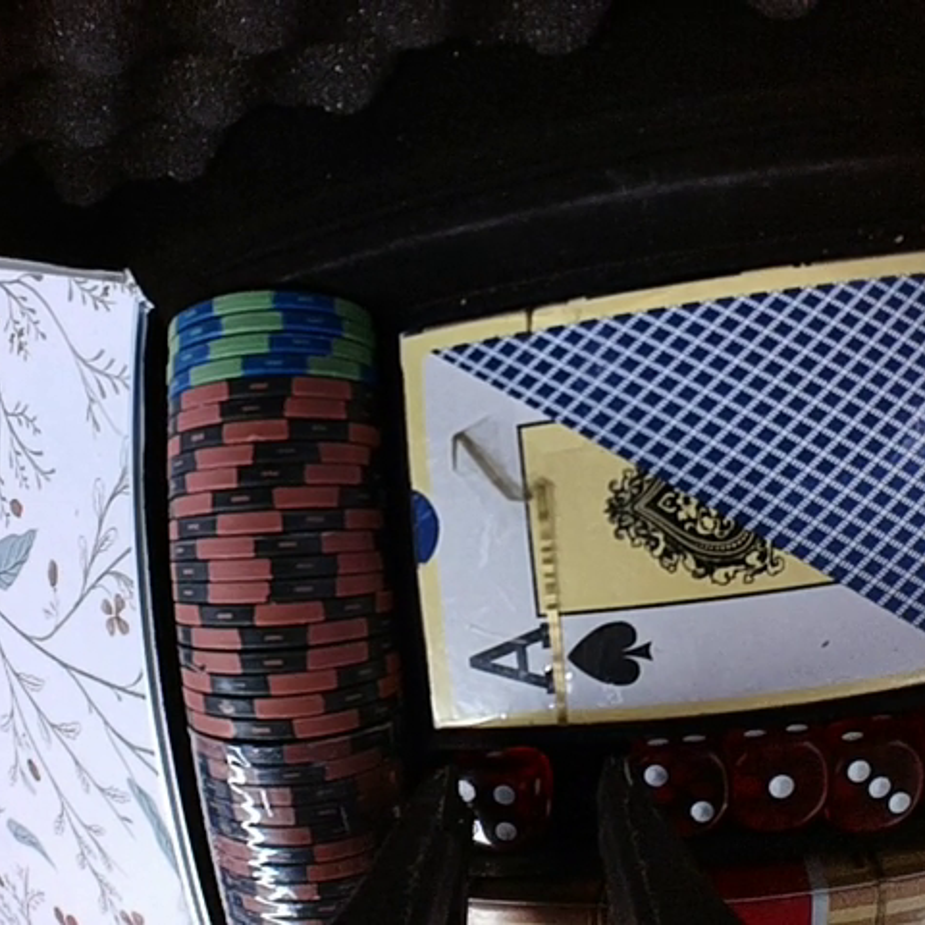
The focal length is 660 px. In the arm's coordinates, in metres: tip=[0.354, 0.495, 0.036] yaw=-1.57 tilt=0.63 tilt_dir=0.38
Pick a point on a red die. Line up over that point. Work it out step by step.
Red die: pixel (503, 785)
Going straight down, the gripper lands at: (537, 785)
Offset right in the image ~ -0.006 m
Offset up in the image ~ 0.000 m
Image right, in the arm's axes = (cos(yaw), sin(yaw)) = (cos(-1.57), sin(-1.57)) = (0.001, -1.000)
Image up, in the arm's axes = (-sin(yaw), cos(yaw)) = (1.000, 0.001)
Move = offset right * image right + offset up * image up = -0.006 * (0.001, -1.000) + 0.000 * (1.000, 0.001) = (0.000, 0.006) m
Target = tip + move = (0.354, 0.495) + (0.000, 0.006) = (0.354, 0.501) m
Length of the move = sqrt(0.000**2 + 0.006**2) = 0.006 m
Already lined up (within 0.02 m)? 0.006 < 0.02, so yes
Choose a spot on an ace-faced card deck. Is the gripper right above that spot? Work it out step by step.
Ace-faced card deck: pixel (700, 500)
Going straight down, the gripper lands at: (537, 785)
Offset right in the image ~ 0.026 m
Offset up in the image ~ 0.045 m
Image right, in the arm's axes = (cos(yaw), sin(yaw)) = (cos(-1.57), sin(-1.57)) = (0.001, -1.000)
Image up, in the arm's axes = (-sin(yaw), cos(yaw)) = (1.000, 0.001)
Move = offset right * image right + offset up * image up = 0.026 * (0.001, -1.000) + 0.045 * (1.000, 0.001) = (0.045, -0.026) m
Target = tip + move = (0.354, 0.495) + (0.045, -0.026) = (0.399, 0.469) m
Length of the move = sqrt(0.045**2 + (-0.026)**2) = 0.052 m
Lined up (within 0.02 m)? 0.052 >= 0.02, so no
